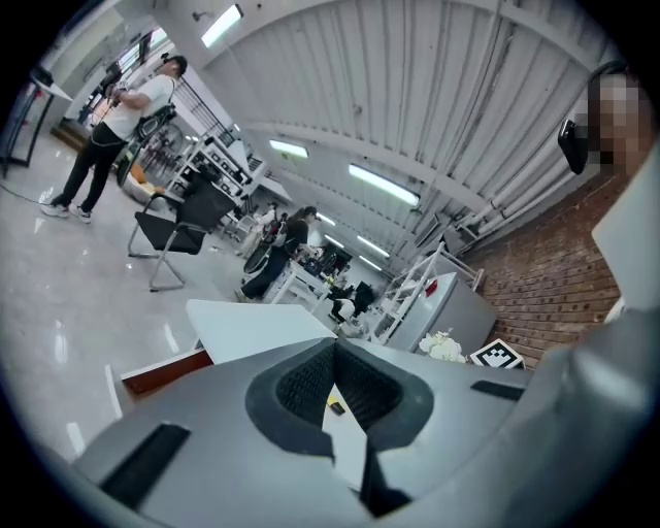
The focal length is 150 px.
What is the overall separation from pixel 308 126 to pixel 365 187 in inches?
66.00

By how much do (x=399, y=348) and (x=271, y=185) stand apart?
566.0cm

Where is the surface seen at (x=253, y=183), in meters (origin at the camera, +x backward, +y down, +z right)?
(-4.077, -2.341, -2.362)

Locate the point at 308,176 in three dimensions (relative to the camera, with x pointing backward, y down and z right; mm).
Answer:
(-4113, -2419, -675)

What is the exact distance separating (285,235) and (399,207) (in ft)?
8.039

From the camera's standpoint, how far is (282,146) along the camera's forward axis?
9.268 ft

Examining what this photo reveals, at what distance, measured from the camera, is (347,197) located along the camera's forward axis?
402.5cm

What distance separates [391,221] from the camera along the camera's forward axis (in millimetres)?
3679

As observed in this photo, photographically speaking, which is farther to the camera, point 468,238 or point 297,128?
point 297,128

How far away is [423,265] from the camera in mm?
2100

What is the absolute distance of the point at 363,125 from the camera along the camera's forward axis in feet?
5.865

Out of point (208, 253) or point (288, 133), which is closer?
point (208, 253)

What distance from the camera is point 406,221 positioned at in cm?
329.8

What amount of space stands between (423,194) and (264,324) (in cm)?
285.4

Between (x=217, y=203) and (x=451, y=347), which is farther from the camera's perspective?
(x=217, y=203)

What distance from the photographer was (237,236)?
14.581 ft

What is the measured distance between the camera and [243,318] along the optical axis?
0.384m
